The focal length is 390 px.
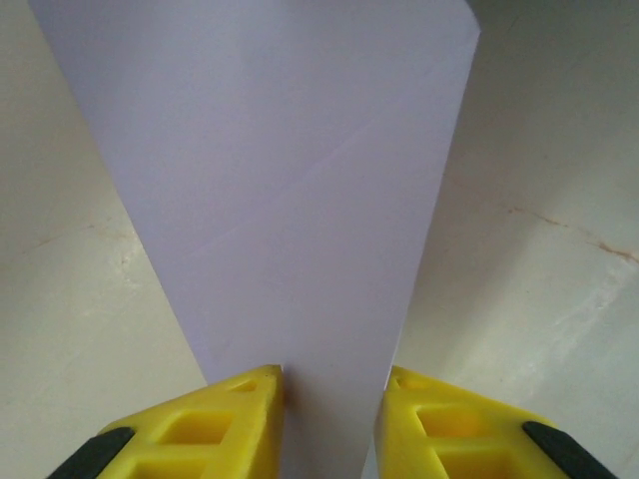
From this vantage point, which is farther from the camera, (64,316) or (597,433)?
(64,316)

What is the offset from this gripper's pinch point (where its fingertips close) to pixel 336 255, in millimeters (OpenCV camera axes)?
(3, -30, 12)

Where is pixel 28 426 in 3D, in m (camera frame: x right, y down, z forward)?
(-0.092, 0.060, 0.123)

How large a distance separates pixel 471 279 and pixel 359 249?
0.102ft

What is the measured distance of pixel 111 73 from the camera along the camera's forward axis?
0.12 meters

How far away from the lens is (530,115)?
0.11 metres

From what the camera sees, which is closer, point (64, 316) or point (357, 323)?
point (357, 323)

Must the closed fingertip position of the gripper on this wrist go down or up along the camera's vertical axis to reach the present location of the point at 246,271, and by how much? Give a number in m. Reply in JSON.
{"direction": "up", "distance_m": 0.026}

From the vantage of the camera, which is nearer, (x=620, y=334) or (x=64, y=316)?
(x=620, y=334)

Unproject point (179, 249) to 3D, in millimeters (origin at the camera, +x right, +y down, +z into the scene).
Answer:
(-42, 3, 116)

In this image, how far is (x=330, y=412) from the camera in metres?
0.09

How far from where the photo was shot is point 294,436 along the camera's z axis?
0.314ft

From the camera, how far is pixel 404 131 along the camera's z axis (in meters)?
0.11

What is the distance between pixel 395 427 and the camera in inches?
2.57

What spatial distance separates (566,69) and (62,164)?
0.15 metres

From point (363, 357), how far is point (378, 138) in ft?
0.19

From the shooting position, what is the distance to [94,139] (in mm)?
125

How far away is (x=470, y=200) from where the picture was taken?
0.350 feet

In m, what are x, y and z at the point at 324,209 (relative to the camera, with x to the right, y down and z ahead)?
(0.001, -0.008, 0.108)

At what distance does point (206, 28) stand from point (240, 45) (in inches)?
0.50

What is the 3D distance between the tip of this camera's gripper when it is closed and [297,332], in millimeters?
17

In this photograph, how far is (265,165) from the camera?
11.2cm

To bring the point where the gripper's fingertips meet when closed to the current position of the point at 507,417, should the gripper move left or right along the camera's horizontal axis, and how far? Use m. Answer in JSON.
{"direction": "right", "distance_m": 0.030}

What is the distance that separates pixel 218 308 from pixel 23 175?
0.269ft
